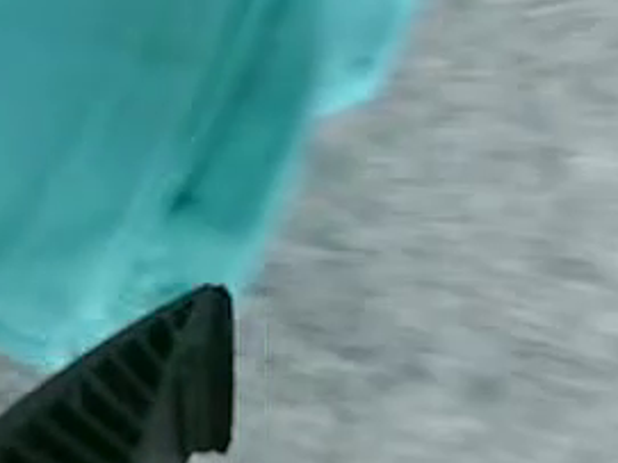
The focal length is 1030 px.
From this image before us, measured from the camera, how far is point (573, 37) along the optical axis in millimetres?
201

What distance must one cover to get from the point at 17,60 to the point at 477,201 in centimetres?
9.1

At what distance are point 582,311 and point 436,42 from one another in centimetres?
6.0

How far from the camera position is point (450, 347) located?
0.201 meters

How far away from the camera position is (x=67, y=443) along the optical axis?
10.0 centimetres

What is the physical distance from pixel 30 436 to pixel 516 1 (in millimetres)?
138

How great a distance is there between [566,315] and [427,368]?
2.9 centimetres

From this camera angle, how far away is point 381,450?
0.201 metres

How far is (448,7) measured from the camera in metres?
0.201

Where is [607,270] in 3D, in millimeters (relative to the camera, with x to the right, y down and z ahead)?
(58, 8, 200)

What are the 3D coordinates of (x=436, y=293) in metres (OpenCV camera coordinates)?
(0.025, 0.012, 0.201)

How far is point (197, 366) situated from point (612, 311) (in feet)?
0.359

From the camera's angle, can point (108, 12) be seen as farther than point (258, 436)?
No

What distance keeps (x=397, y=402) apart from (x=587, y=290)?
43mm

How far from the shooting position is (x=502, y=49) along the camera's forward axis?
0.201 m

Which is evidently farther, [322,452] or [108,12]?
[322,452]

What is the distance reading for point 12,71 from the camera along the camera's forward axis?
158 mm

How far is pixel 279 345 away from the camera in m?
0.201

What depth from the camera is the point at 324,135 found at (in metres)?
0.201

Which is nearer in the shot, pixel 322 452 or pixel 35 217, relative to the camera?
pixel 35 217

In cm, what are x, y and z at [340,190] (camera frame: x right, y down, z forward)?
(0.6, -0.8, 20.1)
